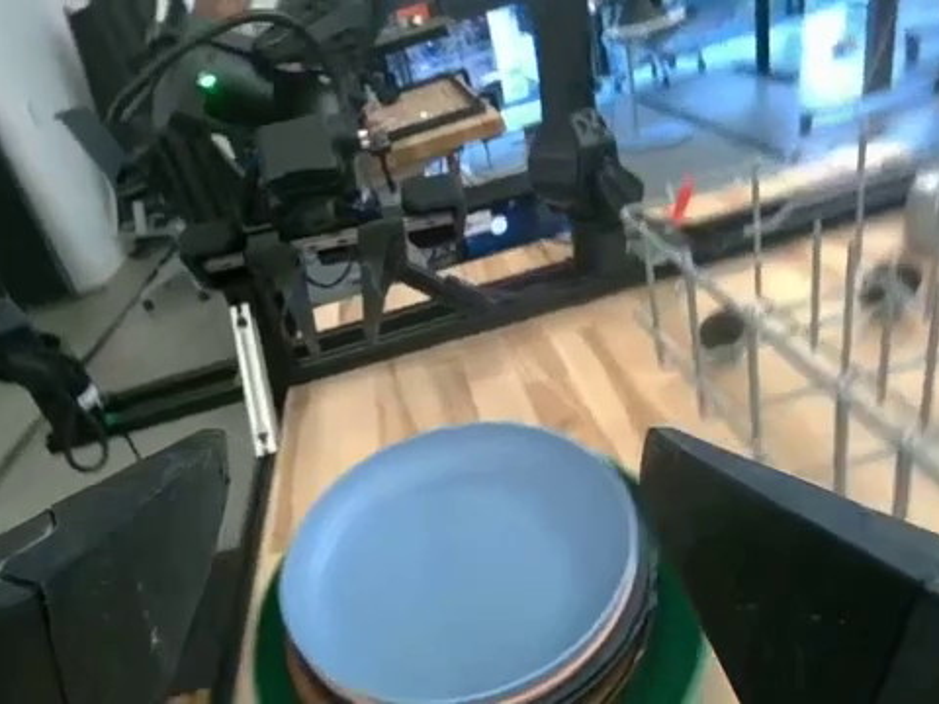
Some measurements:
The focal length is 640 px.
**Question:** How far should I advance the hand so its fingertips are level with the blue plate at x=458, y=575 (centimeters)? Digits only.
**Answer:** 19.6

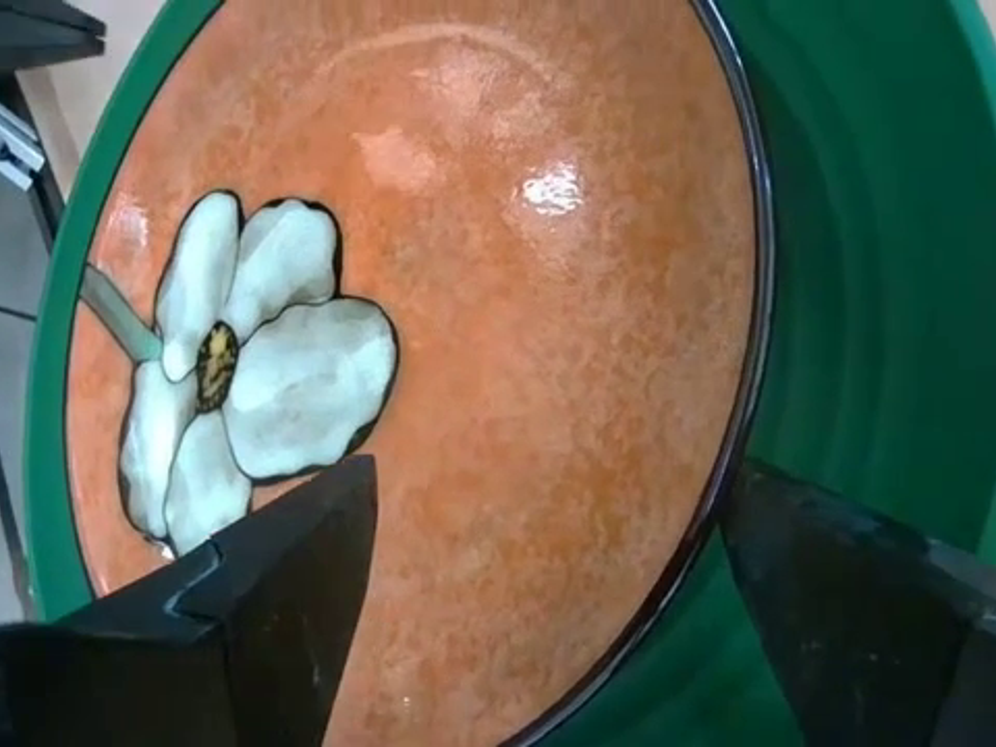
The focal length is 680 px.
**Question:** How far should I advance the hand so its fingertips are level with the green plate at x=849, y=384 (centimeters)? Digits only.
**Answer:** 1.6

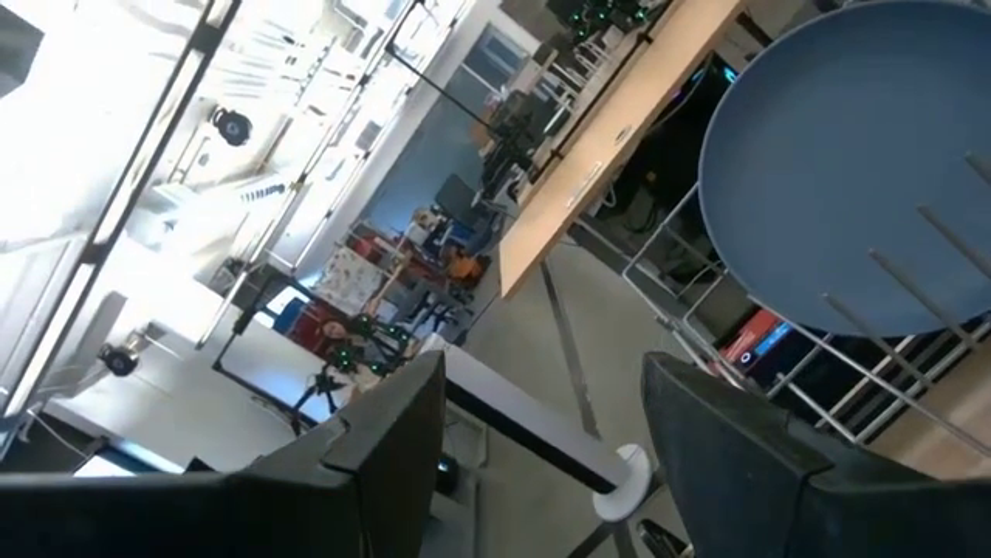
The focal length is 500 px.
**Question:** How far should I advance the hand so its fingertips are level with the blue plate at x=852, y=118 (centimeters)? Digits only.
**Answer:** 21.9

